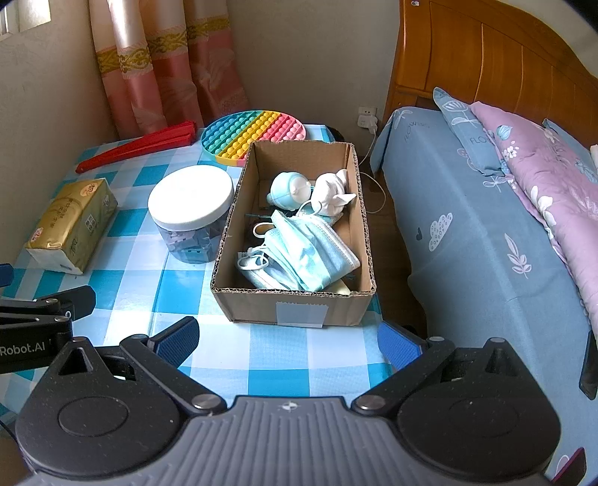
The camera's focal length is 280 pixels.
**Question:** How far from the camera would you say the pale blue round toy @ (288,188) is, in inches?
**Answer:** 12.3

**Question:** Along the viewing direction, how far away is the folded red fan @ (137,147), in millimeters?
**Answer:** 461

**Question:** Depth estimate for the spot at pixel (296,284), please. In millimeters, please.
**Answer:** 233

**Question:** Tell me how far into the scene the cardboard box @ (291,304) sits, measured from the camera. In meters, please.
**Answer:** 0.228

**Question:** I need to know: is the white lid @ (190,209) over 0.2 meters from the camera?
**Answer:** yes

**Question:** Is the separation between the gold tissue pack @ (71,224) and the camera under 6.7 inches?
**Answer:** no

